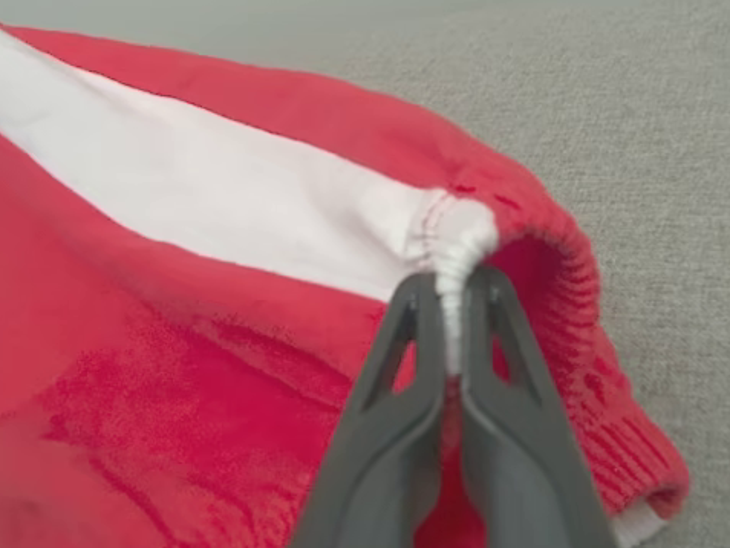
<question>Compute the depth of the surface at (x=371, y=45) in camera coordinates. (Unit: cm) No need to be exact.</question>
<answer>Around 35 centimeters.</answer>
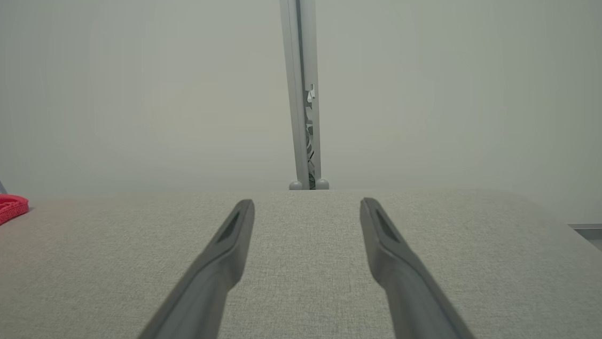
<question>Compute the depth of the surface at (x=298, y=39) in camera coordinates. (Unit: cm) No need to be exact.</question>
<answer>Around 64 centimeters.</answer>
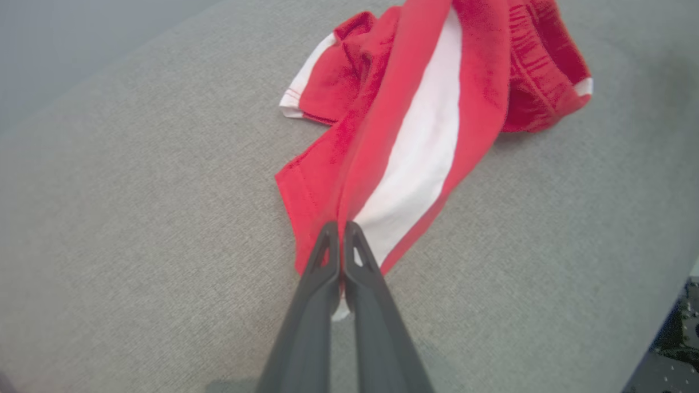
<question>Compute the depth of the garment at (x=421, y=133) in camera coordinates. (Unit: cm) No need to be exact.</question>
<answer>Around 15 centimeters.</answer>
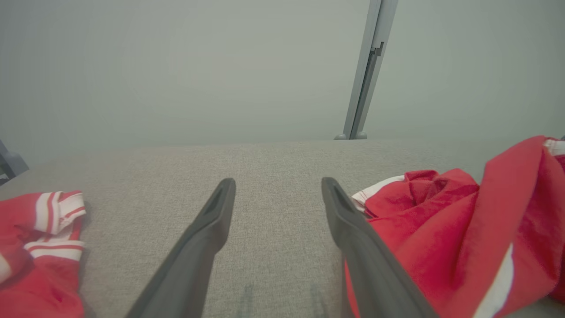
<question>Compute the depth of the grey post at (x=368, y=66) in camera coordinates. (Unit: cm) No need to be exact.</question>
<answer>Around 61 centimeters.</answer>
